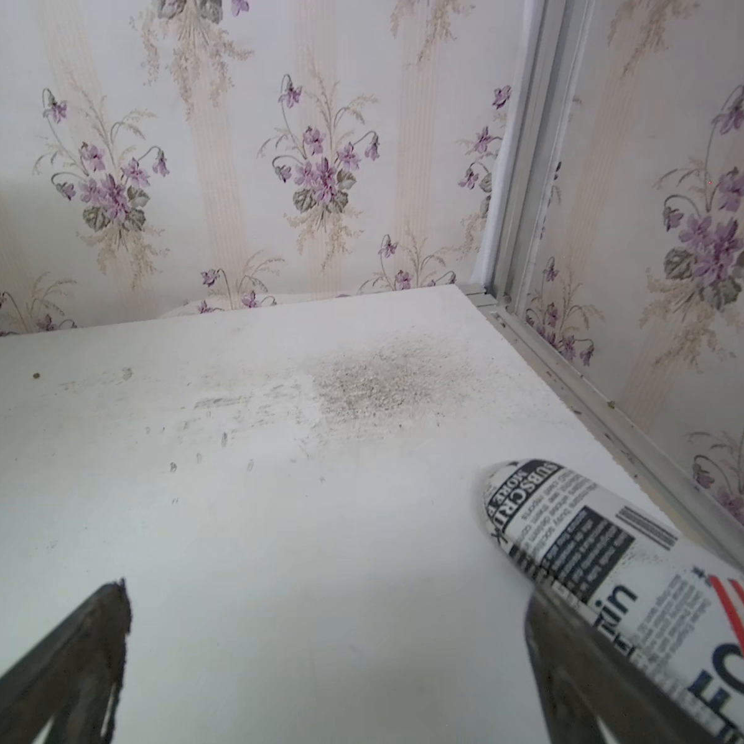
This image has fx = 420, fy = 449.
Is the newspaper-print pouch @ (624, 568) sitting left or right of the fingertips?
Right.

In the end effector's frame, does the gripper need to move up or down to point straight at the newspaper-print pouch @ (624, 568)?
Down.

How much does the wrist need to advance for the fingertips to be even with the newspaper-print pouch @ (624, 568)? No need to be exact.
Around 3 in.

